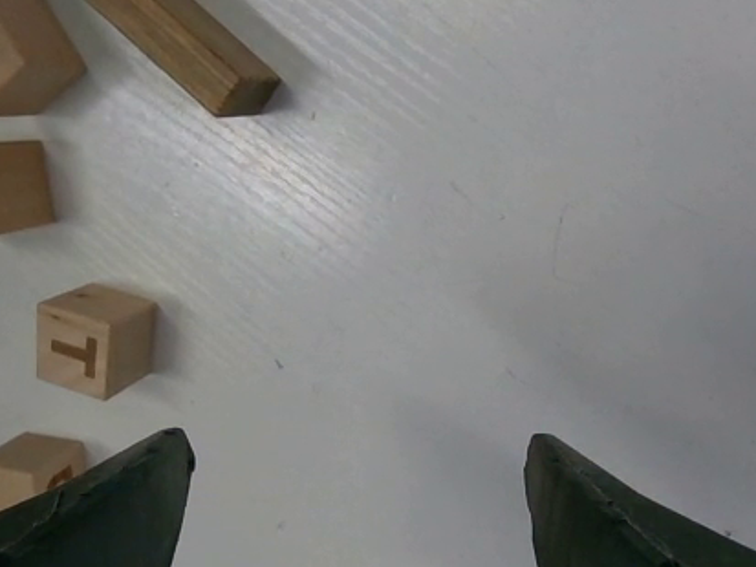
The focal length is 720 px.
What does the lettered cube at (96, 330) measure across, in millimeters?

39 mm

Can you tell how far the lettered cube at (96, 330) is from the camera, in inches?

9.6 in

